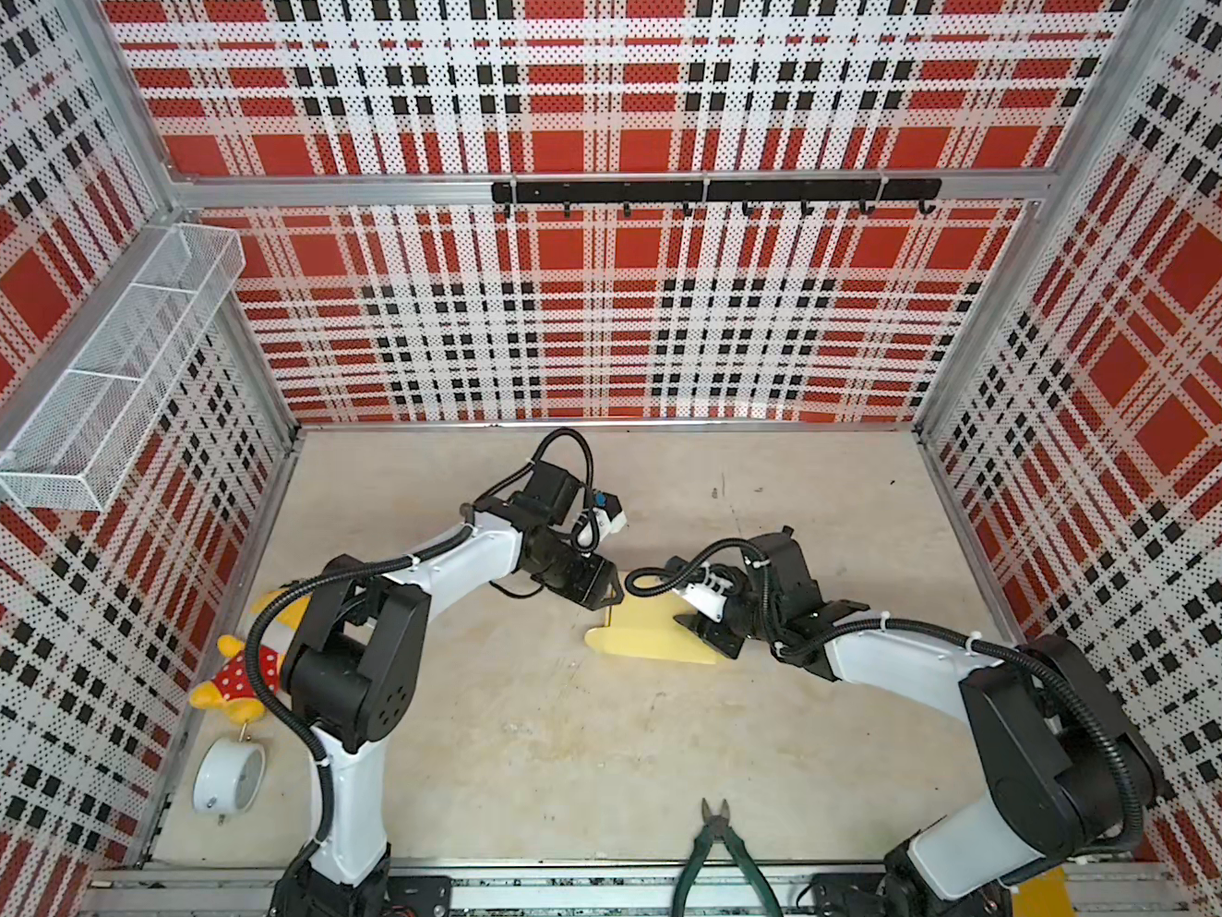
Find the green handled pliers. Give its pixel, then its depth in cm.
(715, 826), 80.3 cm
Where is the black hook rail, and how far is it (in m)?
(507, 196), 0.895 m
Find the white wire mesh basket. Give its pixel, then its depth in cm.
(128, 364), 78.1 cm
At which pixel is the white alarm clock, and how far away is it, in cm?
(230, 776), 77.8 cm
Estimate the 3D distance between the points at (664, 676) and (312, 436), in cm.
77.2
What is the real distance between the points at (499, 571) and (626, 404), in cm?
64.7
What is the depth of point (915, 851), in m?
0.641
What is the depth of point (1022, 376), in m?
1.019
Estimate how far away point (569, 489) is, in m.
0.816
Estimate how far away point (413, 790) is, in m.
0.835
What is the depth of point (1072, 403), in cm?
91.4
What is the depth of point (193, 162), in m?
0.899
